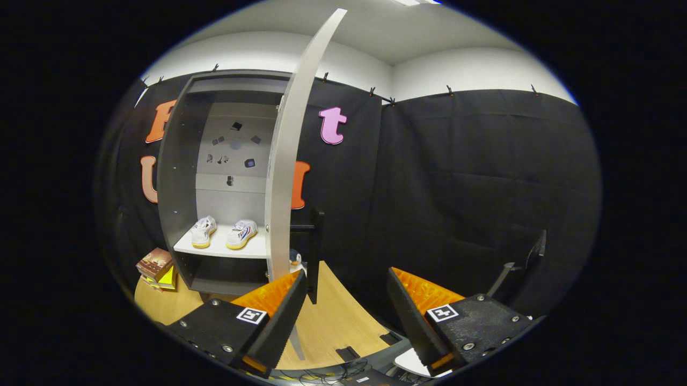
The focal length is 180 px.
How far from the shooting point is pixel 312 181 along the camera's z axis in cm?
114.7

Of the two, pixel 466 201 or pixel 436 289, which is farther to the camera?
pixel 466 201

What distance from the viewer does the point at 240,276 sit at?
571 millimetres

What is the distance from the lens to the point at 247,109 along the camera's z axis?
1.877 feet

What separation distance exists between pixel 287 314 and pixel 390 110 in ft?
5.119

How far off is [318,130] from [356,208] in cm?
71.0

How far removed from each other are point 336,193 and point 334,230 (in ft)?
1.032

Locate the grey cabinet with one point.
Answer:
(176, 177)

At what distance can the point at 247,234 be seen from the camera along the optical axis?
551 mm

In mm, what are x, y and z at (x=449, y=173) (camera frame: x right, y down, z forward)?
(590, -174, 896)

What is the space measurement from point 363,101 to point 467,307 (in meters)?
1.485

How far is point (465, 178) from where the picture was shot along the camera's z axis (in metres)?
0.812

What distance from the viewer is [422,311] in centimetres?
7.4

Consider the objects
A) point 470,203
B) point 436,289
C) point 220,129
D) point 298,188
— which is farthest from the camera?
point 298,188

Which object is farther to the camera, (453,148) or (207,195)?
(453,148)

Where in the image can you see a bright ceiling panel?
(413, 2)

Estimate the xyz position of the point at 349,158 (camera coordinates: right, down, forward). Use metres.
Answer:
(0.007, -0.338, 1.229)

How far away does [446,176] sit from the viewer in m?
0.910

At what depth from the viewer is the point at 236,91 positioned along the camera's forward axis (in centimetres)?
36.7
